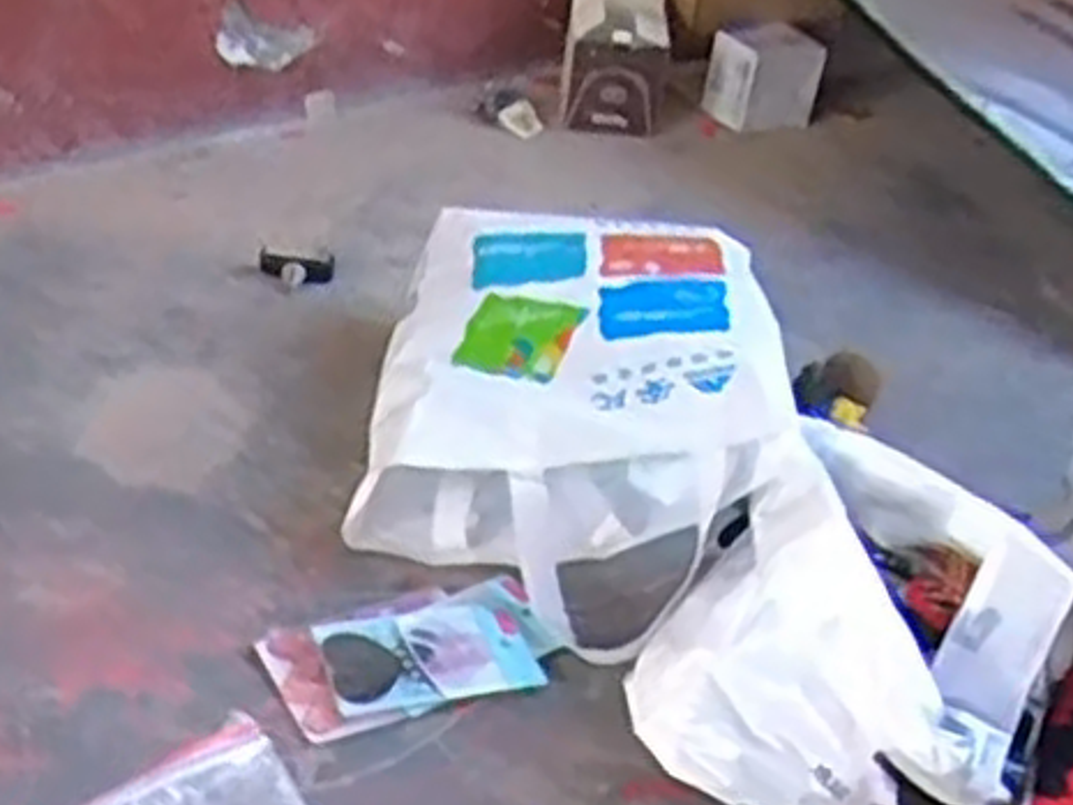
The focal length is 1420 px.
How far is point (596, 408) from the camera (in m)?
0.960
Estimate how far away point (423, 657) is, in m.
0.899
